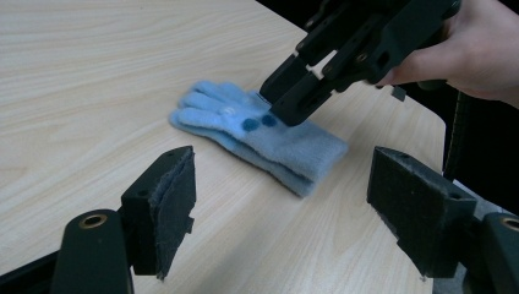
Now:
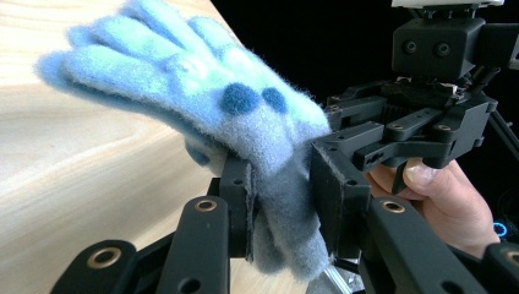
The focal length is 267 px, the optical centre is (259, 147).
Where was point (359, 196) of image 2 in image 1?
on the gripper
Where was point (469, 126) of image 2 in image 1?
moved
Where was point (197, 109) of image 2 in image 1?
moved
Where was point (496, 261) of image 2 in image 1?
on the gripper
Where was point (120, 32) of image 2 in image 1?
moved
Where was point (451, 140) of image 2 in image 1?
moved
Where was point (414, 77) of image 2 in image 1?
moved
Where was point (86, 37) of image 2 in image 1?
moved
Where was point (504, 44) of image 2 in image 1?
out of view
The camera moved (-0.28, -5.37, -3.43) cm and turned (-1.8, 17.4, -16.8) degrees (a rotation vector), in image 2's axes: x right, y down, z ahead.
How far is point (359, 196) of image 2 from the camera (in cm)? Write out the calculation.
Match in image 1: it moves with the camera, so can't triangulate
Depth by eye ≈ 6.6 cm
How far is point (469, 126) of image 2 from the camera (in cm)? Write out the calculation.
Match in image 1: it moved, so can't triangulate
Depth by eye ≈ 13.9 cm
